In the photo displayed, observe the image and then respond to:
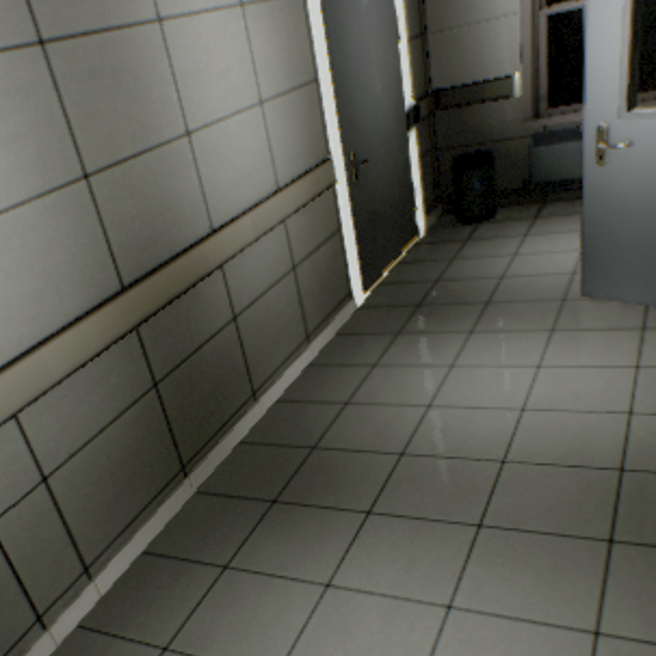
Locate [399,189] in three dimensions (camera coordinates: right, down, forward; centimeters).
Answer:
(58, -113, 652)

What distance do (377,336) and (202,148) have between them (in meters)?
1.89

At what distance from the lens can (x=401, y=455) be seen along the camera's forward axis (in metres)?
3.55

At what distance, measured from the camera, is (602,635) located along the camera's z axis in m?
2.30

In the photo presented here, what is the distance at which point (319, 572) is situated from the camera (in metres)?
2.80

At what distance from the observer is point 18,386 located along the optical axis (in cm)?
249

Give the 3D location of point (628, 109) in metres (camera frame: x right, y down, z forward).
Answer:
(1.64, -1.14, 4.39)

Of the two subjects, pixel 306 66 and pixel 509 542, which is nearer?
pixel 509 542

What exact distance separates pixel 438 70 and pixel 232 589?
5.80 m

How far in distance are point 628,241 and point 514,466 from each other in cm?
195

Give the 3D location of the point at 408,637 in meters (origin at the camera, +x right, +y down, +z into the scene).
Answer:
(0.29, 1.13, 2.40)

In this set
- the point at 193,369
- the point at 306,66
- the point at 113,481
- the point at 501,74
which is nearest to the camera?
the point at 113,481

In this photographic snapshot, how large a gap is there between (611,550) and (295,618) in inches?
49.1

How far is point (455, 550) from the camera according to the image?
111 inches

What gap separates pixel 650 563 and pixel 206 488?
208 cm

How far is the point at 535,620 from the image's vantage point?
7.88ft

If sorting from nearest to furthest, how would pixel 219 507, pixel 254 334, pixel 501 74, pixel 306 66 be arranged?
pixel 219 507
pixel 254 334
pixel 306 66
pixel 501 74

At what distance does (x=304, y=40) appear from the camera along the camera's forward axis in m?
4.86

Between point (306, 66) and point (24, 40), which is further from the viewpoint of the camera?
point (306, 66)

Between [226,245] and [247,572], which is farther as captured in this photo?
[226,245]

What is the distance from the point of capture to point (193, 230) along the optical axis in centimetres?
367

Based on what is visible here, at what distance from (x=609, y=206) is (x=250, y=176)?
218 cm

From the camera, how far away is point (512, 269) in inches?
228
